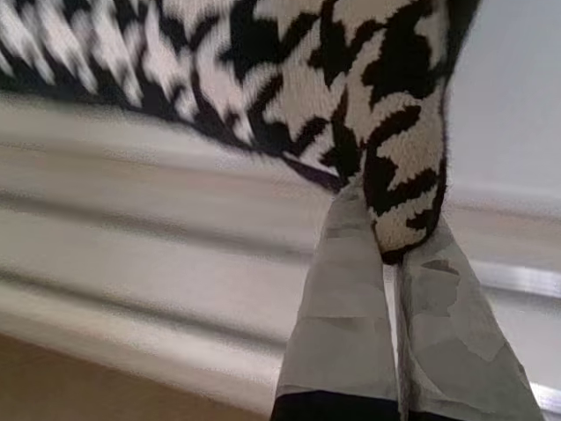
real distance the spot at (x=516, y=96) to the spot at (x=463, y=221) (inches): 2
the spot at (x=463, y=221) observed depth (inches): 9
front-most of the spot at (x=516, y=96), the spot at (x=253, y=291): spot at (x=516, y=96)
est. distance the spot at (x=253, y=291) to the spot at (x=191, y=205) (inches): 2
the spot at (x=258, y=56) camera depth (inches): 5
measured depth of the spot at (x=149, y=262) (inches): 11
